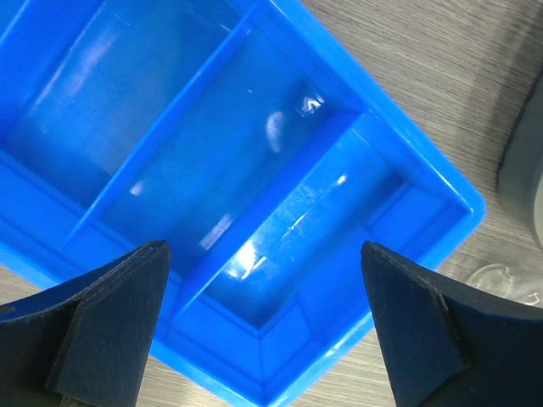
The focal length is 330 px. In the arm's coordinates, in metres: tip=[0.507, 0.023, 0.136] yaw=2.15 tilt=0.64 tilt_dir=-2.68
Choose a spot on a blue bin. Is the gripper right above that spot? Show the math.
Blue bin: at (212, 153)
Where the gripper would land: (252, 193)
Error right in the picture ≈ -0.030 m
Error up in the picture ≈ 0.031 m
Picture right, in the arm's axes = (cos(yaw), sin(yaw)) = (cos(2.15), sin(2.15)) = (-0.547, 0.837)
Picture up, in the arm's axes = (-sin(yaw), cos(yaw)) = (-0.837, -0.547)
Move = error right * picture right + error up * picture up = -0.030 * (-0.547, 0.837) + 0.031 * (-0.837, -0.547) = (-0.010, -0.042) m
Target = tip + move = (0.507, 0.023) + (-0.010, -0.042) = (0.497, -0.019) m
Distance to move = sqrt((-0.010)^2 + (-0.042)^2) = 0.043 m
Lined up (within 0.02 m)? 0.043 >= 0.02, so no
